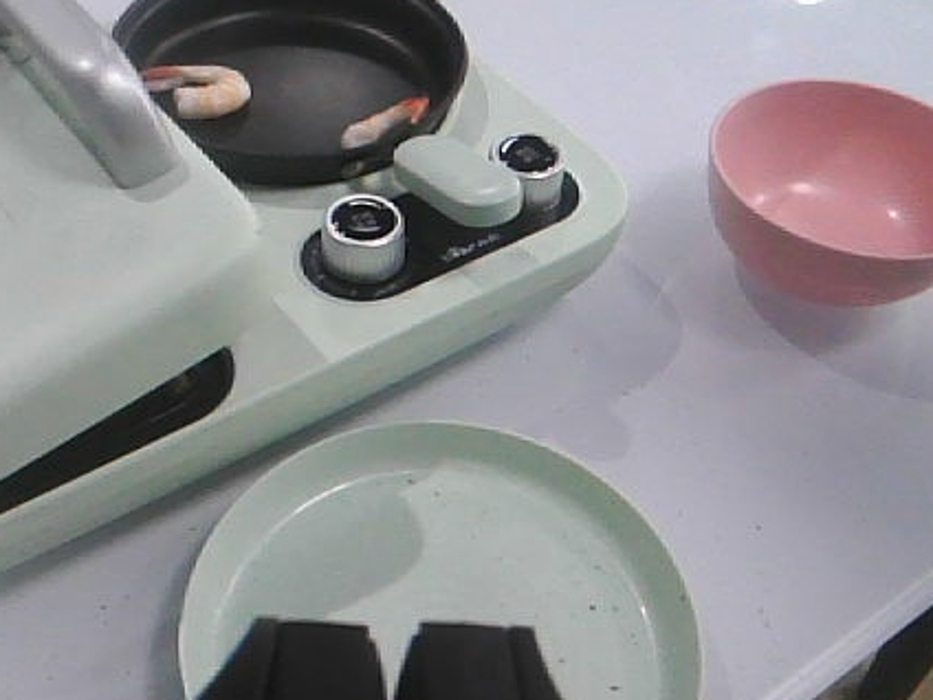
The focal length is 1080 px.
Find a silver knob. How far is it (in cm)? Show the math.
Location: (361, 234)
Endpoints: (363, 194), (363, 282)
Size in the image = 282 - 194 = 88 px
Real size ≈ 3.7 cm
Depth = focal length × real size / size in the image = 1080 × 3.7 / 88 = 45.4 cm
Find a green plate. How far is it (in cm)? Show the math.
Location: (390, 527)
Endpoints: (214, 532), (698, 649)
Size in the image = √((698 - 214)² + (649 - 532)²) = 498 px
Real size ≈ 18.1 cm
Depth = focal length × real size / size in the image = 1080 × 18.1 / 498 = 39.3 cm
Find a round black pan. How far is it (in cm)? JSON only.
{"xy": [328, 51], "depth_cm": 54.7}
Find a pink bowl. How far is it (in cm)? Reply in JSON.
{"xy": [857, 194], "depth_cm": 55.1}
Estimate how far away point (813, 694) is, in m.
0.40
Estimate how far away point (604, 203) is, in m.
0.47
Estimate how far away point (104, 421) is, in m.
0.39
